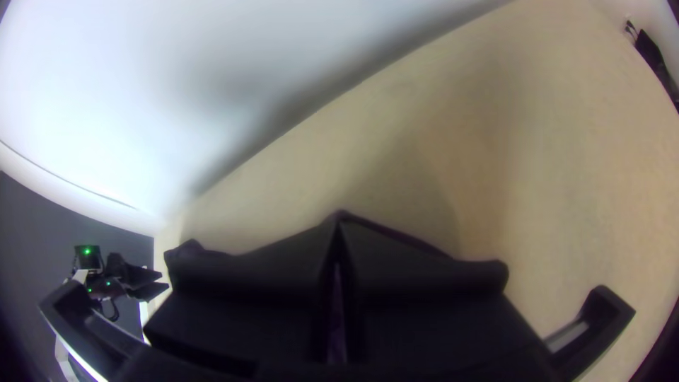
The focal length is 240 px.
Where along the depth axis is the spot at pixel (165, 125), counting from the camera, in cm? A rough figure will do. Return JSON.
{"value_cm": 51}
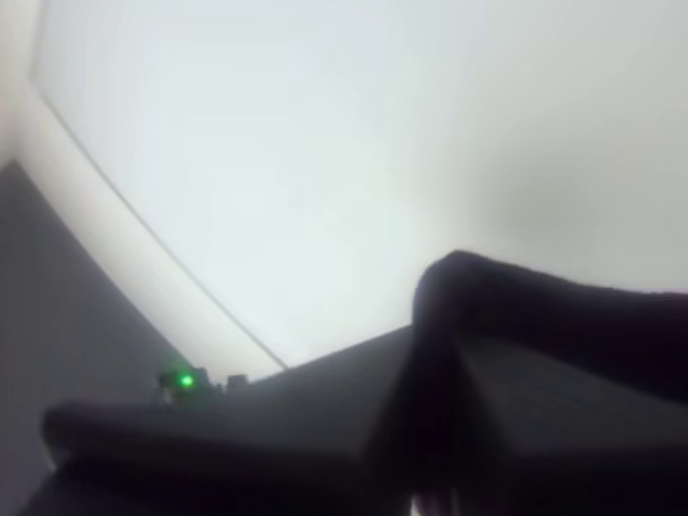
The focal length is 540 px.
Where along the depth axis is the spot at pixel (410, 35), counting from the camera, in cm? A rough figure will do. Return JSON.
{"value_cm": 62}
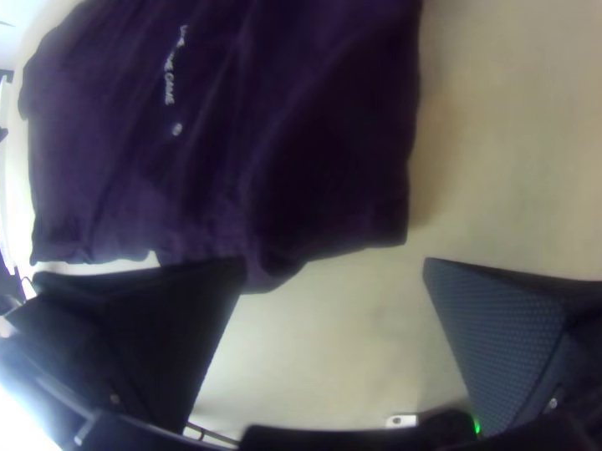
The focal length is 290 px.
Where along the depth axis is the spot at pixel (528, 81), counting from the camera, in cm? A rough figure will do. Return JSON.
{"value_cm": 13}
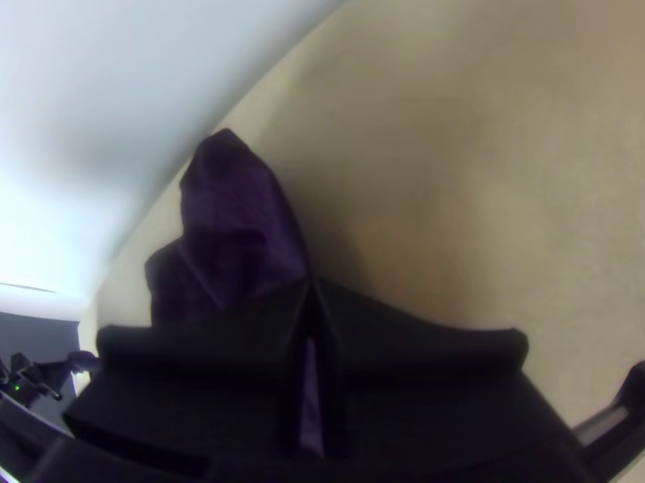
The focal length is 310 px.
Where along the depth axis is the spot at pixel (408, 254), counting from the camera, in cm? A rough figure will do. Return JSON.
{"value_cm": 13}
